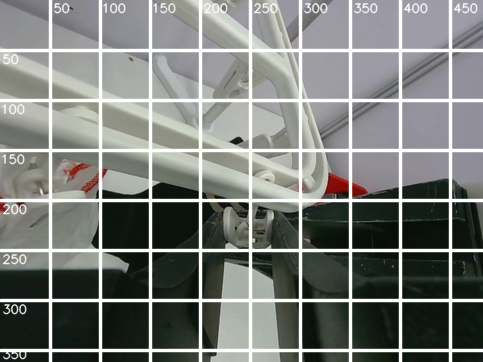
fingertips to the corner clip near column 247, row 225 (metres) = 0.003
